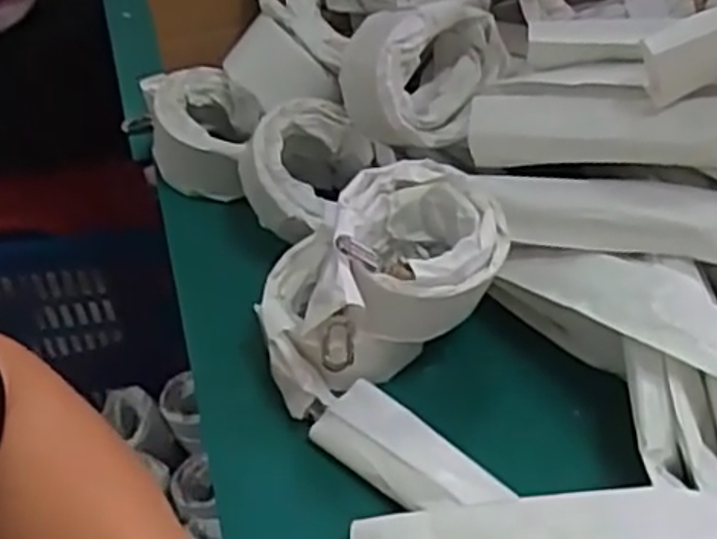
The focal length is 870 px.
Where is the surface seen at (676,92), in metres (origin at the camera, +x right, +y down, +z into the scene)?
(0.182, -0.101, 0.492)

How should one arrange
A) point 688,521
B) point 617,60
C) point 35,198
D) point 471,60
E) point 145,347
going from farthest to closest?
point 145,347 → point 35,198 → point 471,60 → point 617,60 → point 688,521

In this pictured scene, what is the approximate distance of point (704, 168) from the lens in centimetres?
49.7

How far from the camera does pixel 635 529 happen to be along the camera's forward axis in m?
0.384

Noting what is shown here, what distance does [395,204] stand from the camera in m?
0.489

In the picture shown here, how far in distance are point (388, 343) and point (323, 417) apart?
0.189 feet

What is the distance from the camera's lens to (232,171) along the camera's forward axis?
60.8 centimetres

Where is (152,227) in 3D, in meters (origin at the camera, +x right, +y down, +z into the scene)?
(-0.255, -0.052, 1.078)

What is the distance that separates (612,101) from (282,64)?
24.0 centimetres

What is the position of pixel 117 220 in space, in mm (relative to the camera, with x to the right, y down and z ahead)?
(-302, -62, 1091)

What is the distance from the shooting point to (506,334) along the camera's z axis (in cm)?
53.7

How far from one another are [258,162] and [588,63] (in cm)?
21.4

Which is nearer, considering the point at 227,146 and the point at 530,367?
the point at 530,367

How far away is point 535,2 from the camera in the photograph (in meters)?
0.543

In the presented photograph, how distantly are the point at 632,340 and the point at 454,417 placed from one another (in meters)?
0.119

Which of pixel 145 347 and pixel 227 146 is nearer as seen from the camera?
pixel 227 146

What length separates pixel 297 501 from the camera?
0.479 meters

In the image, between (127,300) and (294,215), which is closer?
(294,215)

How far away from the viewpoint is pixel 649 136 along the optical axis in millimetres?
500

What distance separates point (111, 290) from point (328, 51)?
66.5 centimetres

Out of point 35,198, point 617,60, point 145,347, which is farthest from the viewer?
point 145,347

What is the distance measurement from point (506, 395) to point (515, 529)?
0.128 meters

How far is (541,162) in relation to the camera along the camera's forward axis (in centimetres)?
52.9
